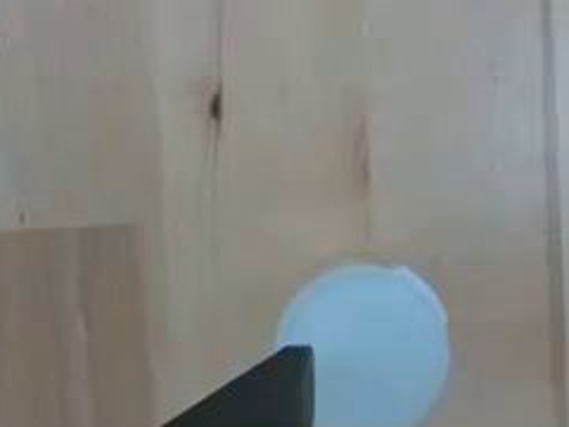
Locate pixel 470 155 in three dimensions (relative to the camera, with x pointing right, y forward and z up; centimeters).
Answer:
(4.3, 17.4, 1.3)

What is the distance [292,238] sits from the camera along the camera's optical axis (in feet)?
0.580

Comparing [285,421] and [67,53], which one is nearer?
[285,421]

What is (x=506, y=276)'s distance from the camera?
173 millimetres

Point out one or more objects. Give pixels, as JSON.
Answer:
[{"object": "white cap", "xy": [363, 354]}]

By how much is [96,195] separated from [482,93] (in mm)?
90

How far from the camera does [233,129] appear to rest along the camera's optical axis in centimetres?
17.7

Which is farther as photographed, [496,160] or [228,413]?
[496,160]

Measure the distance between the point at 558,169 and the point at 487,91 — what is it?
2.4 centimetres

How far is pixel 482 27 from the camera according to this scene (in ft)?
0.569

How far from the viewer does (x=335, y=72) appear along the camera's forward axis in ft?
0.576

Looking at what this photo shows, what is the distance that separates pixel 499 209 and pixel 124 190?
0.085 m

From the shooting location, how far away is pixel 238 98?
0.177 meters

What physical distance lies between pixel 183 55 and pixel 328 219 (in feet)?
0.159

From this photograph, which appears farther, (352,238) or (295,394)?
(352,238)

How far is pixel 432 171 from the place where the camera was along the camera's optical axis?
17.4 centimetres

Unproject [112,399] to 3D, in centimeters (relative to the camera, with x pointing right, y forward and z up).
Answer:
(-3.8, 18.0, -4.2)

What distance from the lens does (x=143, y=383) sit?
0.179 metres
